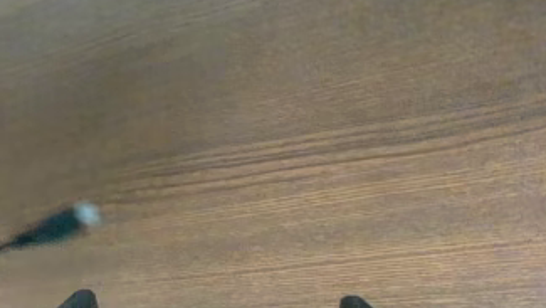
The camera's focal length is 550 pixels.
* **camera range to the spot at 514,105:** 0.401 m
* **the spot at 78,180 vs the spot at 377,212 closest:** the spot at 377,212
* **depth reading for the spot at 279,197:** 0.441 m
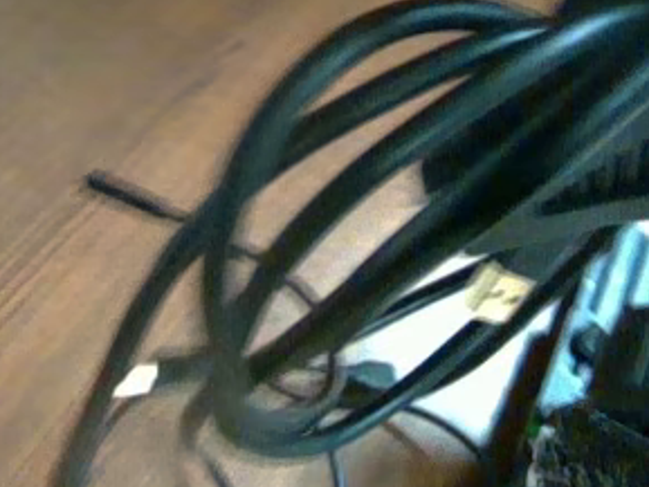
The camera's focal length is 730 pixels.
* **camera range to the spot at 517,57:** 0.132 m
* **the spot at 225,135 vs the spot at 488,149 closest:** the spot at 488,149
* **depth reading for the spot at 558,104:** 0.132 m
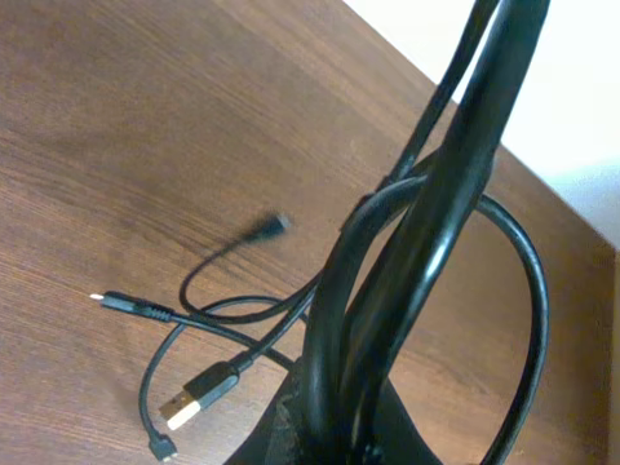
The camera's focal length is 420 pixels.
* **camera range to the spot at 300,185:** 0.495 m
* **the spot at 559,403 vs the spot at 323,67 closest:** the spot at 323,67
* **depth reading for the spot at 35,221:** 0.361 m
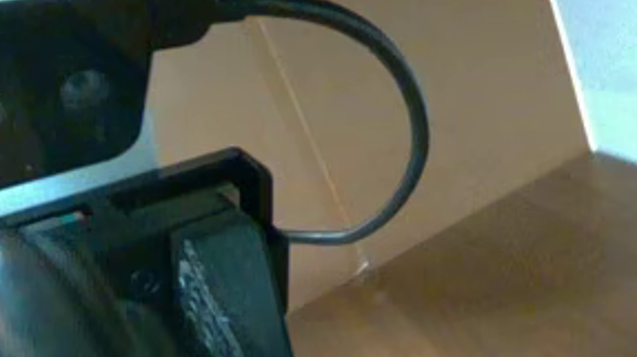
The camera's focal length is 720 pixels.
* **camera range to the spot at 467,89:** 1.057 m
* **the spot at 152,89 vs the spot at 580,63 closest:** the spot at 152,89
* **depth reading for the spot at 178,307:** 0.163 m
